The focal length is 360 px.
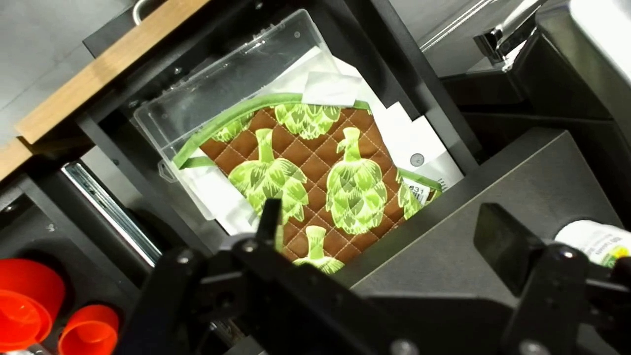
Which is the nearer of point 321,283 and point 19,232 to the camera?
point 321,283

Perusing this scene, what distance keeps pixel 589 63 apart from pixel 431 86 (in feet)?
0.389

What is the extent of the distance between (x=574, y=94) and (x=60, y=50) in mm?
1207

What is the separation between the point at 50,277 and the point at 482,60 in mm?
497

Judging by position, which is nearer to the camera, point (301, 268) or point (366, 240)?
point (301, 268)

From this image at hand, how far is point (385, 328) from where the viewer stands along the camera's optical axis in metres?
0.073

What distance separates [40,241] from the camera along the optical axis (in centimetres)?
39.2

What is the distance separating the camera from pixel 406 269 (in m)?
0.277

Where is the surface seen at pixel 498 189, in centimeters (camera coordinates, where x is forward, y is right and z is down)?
(27.2, 13.7, 0.9)

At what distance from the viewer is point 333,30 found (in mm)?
371

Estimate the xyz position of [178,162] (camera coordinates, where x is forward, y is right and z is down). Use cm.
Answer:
(33.4, -12.7, -1.4)

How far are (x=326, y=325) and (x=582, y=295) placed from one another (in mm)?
64

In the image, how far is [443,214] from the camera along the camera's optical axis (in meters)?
0.279

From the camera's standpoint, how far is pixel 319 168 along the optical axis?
0.329m

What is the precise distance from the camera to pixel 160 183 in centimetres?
33.6

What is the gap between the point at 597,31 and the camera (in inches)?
8.36

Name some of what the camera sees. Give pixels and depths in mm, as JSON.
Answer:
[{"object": "mite", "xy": [320, 182], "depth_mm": 331}]
